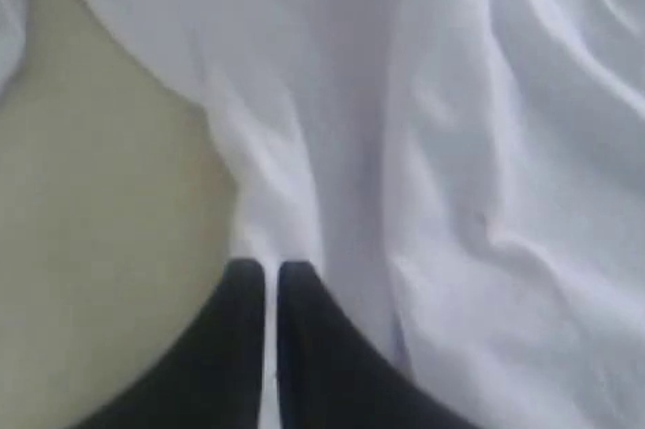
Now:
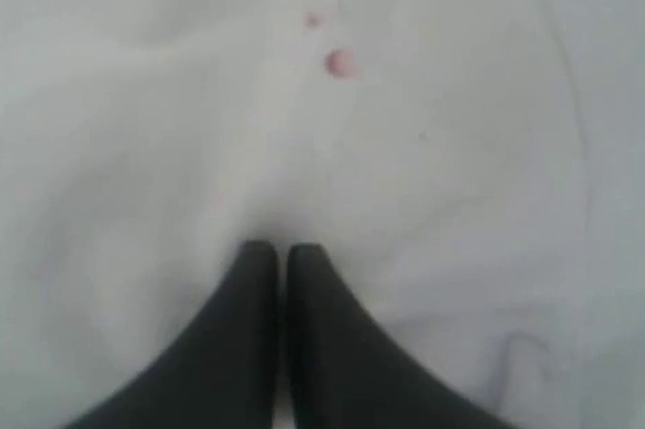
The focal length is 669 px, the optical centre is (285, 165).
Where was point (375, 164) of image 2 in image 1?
out of view
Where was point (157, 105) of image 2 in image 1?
out of view
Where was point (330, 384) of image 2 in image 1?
on the gripper
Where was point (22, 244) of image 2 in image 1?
out of view
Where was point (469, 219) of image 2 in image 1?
out of view
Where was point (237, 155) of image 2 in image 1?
out of view
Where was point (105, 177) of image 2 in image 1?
out of view
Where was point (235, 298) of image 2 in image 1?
on the gripper
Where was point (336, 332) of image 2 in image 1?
on the gripper
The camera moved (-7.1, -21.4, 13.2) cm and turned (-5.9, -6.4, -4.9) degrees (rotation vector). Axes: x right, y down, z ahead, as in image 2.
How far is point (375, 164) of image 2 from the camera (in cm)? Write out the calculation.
Match in image 1: out of view, so can't triangulate
Depth by eye ≈ 13.5 cm
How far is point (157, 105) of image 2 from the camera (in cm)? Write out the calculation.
Match in image 1: out of view, so can't triangulate
Depth by eye ≈ 13.2 cm
